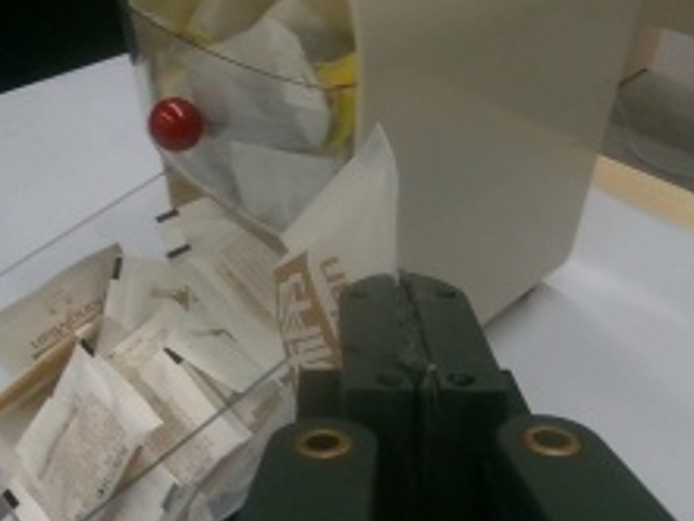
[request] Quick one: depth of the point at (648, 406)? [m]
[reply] 0.303
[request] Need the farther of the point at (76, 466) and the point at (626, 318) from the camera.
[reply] point at (626, 318)
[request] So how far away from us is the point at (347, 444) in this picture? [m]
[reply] 0.070
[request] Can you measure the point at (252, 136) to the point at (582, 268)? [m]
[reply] 0.232
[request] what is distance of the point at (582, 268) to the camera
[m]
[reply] 0.374
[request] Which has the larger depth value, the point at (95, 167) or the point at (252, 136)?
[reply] point at (95, 167)
